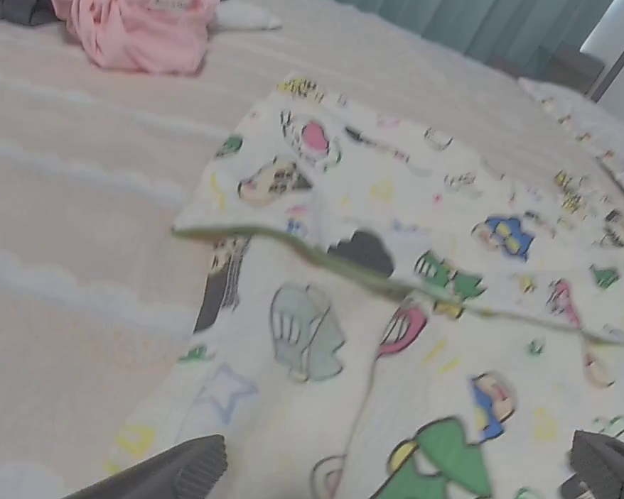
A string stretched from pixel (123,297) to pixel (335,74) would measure 16 in.
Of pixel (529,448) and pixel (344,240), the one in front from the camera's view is pixel (529,448).
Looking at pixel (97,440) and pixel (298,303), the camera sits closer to pixel (97,440).
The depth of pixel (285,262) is 7 in.
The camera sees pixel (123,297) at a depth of 6 in.
